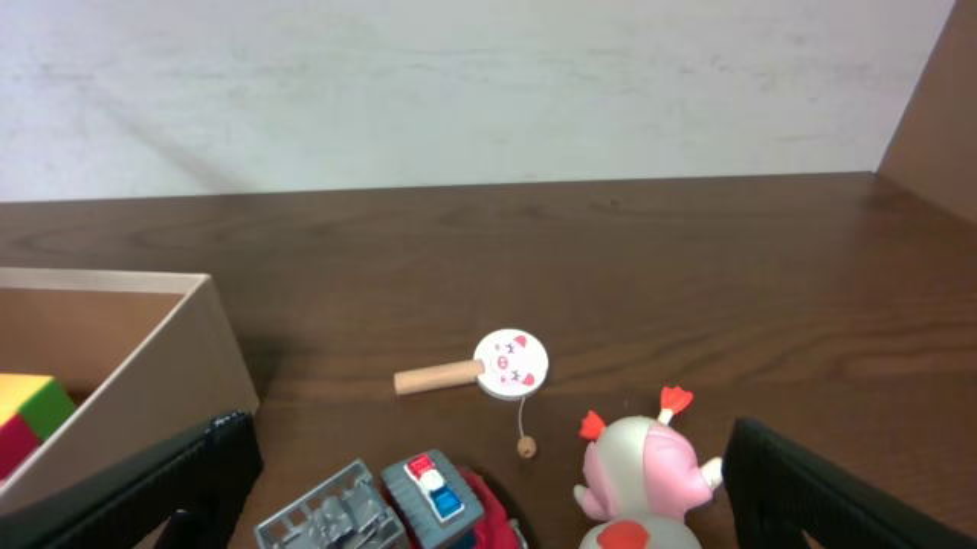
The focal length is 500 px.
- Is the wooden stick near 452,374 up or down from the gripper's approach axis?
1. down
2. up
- 1
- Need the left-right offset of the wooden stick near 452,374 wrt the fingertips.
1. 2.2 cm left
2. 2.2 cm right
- 1
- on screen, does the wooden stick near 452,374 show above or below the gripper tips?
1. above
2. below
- 1
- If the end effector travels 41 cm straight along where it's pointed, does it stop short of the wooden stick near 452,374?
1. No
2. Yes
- 1
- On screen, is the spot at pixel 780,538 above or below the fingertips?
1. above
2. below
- 2
